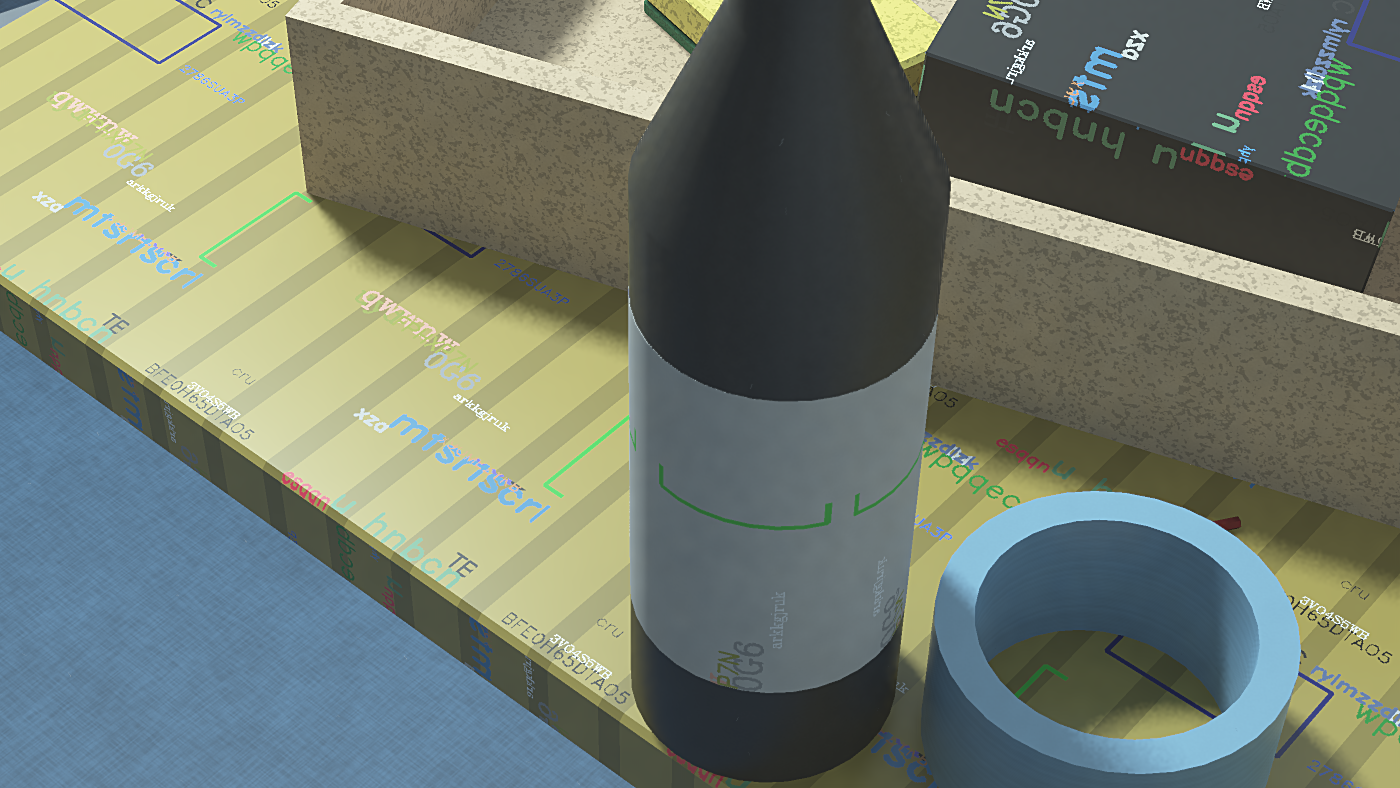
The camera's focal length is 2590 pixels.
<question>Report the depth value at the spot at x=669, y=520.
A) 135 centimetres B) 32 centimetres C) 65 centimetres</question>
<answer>C)</answer>
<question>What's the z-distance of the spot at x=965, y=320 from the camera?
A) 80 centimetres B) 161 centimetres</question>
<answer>A)</answer>
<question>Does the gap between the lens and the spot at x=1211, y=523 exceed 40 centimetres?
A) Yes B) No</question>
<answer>A)</answer>
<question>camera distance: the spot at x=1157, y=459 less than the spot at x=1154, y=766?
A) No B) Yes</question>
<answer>A)</answer>
